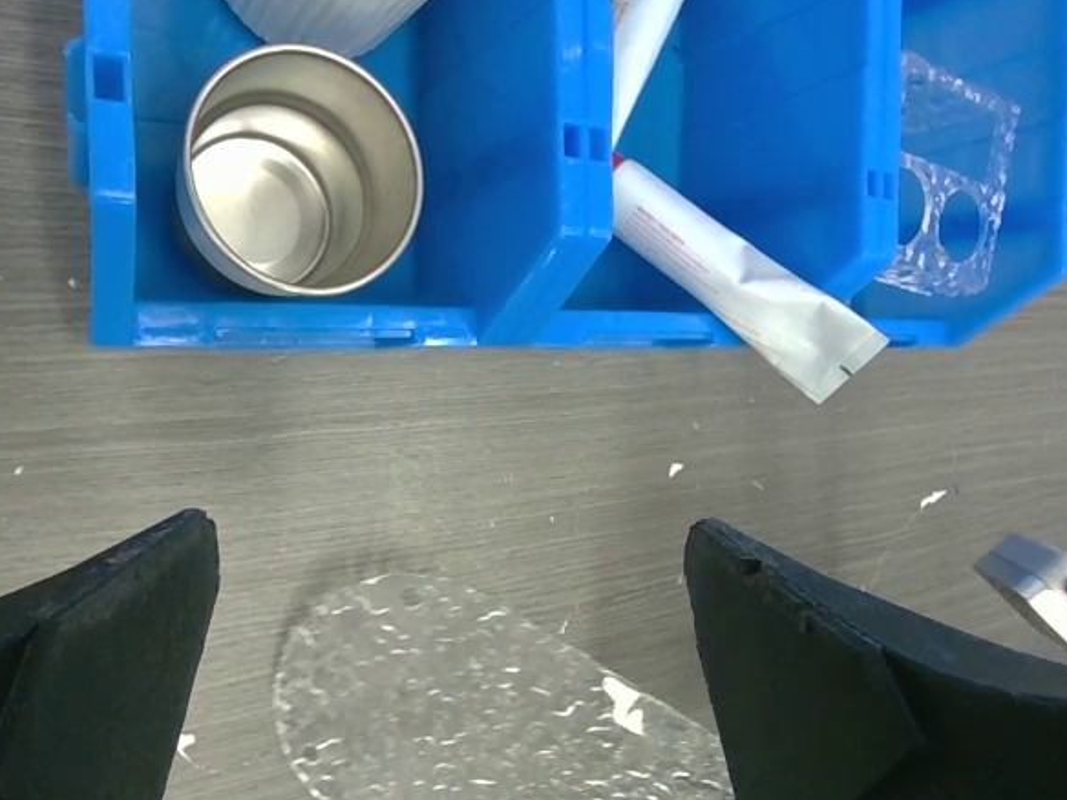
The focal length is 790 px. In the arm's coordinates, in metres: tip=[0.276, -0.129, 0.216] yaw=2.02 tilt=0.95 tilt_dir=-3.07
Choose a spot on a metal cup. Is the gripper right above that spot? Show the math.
Metal cup: at (298, 172)
Going straight down, the gripper lands at: (234, 471)
Error right in the image ≈ 0.023 m
Error up in the image ≈ 0.122 m
Image right, in the arm's axes = (cos(yaw), sin(yaw)) = (cos(2.02), sin(2.02)) = (-0.434, 0.901)
Image up, in the arm's axes = (-sin(yaw), cos(yaw)) = (-0.901, -0.434)
Move = error right × image right + error up × image up = 0.023 × (-0.434, 0.901) + 0.122 × (-0.901, -0.434) = (-0.120, -0.032) m
New position = tip + move = (0.276, -0.129) + (-0.120, -0.032) = (0.156, -0.161) m
Length of the move = √((-0.120)² + (-0.032)²) = 0.124 m
Lined up (within 0.02 m)? 0.124 ≥ 0.02, so no
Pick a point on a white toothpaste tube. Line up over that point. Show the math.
White toothpaste tube: at (813, 338)
Going straight down, the gripper lands at: (234, 471)
Error right in the image ≈ 0.232 m
Error up in the image ≈ 0.056 m
Image right, in the arm's axes = (cos(yaw), sin(yaw)) = (cos(2.02), sin(2.02)) = (-0.434, 0.901)
Image up, in the arm's axes = (-sin(yaw), cos(yaw)) = (-0.901, -0.434)
Move = error right × image right + error up × image up = 0.232 × (-0.434, 0.901) + 0.056 × (-0.901, -0.434) = (-0.151, 0.185) m
New position = tip + move = (0.276, -0.129) + (-0.151, 0.185) = (0.125, 0.056) m
Length of the move = √((-0.151)² + 0.185²) = 0.239 m
Lined up already (within 0.02 m)? 0.239 ≥ 0.02, so no
